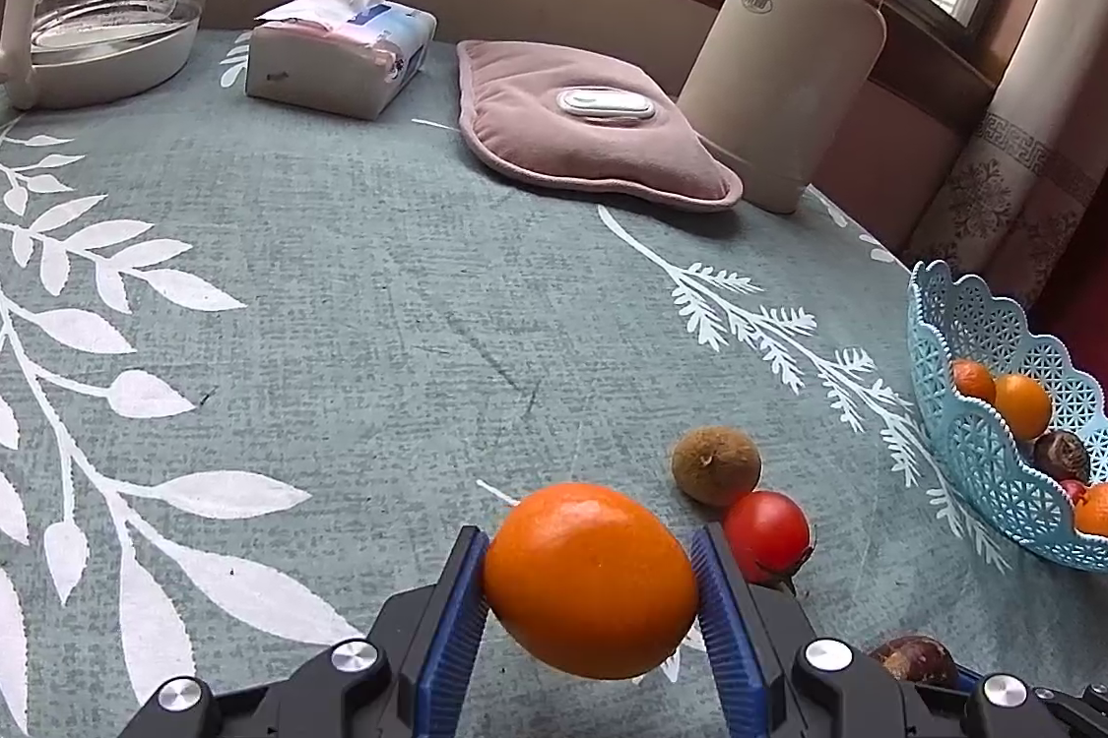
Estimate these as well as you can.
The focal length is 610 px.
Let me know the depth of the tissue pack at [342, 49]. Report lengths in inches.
That's 11.2 inches.
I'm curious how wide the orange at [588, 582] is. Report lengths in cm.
I'd say 3.9 centimeters.
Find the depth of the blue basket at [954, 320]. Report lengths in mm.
Depth: 330 millimeters.
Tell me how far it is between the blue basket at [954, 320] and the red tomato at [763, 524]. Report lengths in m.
Roughly 0.255 meters in a straight line.
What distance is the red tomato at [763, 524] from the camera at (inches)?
It's roughly 6.6 inches from the lens.
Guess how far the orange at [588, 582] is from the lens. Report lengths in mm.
It's roughly 100 millimeters from the lens.
